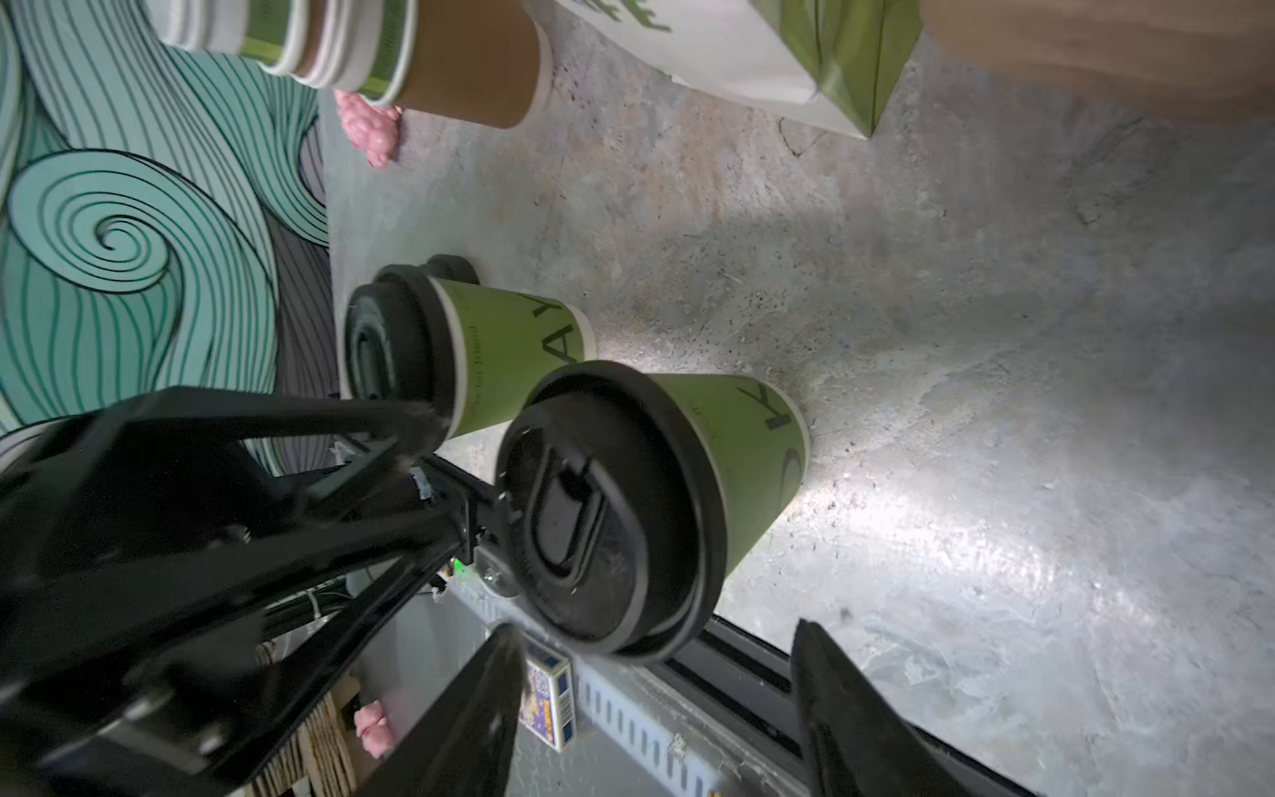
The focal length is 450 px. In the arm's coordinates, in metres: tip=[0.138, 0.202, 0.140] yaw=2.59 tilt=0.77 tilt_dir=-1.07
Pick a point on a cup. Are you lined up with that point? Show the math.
Cup: pixel (648, 471)
Where the gripper would land if lowered straight down: (720, 591)
Gap right in the image: about -0.016 m
Gap up in the image: about 0.029 m
Image right, in the arm's axes = (cos(yaw), sin(yaw)) = (cos(2.59), sin(2.59)) = (-0.852, 0.524)
Image up, in the arm's axes = (-sin(yaw), cos(yaw)) = (-0.524, -0.852)
Move = gap right * image right + gap up * image up = -0.016 * (-0.852, 0.524) + 0.029 * (-0.524, -0.852) = (-0.002, -0.033) m
Target = tip + move = (0.138, 0.202) + (-0.002, -0.033) = (0.136, 0.169) m
Length of the move = sqrt((-0.002)^2 + (-0.033)^2) = 0.033 m
Lined up (within 0.02 m)? 0.033 >= 0.02, so no
